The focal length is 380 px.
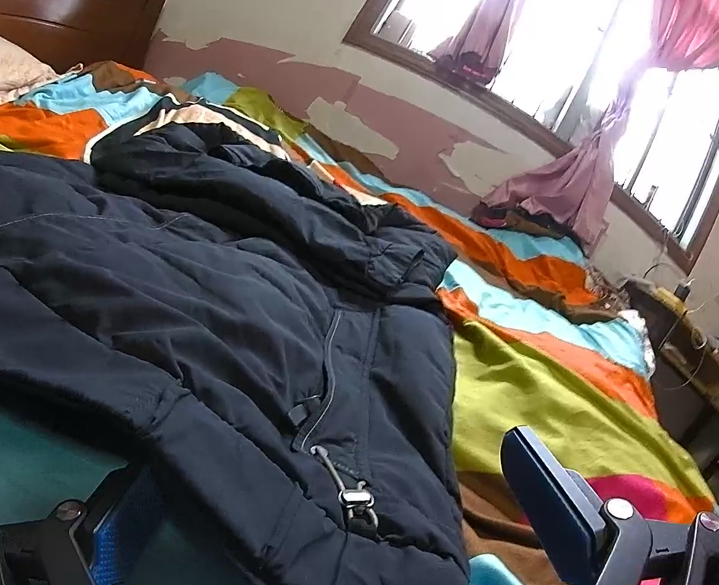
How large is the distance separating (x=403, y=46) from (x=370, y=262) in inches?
48.65

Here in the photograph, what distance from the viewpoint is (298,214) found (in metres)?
0.384

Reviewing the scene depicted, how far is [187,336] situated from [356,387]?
12.5 cm

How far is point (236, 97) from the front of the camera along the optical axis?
3.517 feet

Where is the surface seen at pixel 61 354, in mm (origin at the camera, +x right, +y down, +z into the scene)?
(-96, 18, 94)

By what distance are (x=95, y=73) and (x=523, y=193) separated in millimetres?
1412

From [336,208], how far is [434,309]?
179mm

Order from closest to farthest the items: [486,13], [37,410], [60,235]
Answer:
[37,410], [60,235], [486,13]

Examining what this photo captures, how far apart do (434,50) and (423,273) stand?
3.856 ft

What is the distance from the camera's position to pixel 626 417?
0.357 meters

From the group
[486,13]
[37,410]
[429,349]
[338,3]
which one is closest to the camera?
[37,410]

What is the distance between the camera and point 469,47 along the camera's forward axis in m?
1.096

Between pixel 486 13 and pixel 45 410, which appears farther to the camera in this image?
pixel 486 13

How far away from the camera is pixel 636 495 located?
0.230m

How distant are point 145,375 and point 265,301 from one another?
0.105 metres

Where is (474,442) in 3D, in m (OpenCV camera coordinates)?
(0.085, 0.108, 0.253)

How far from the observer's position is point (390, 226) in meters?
0.569

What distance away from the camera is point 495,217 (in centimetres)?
121.7

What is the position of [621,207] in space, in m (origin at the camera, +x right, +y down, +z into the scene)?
(1.068, -0.367, 1.255)

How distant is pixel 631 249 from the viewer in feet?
4.227

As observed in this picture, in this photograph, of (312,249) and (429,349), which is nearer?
(429,349)

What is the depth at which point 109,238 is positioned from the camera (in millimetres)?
172

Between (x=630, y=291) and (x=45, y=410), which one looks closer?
(x=45, y=410)
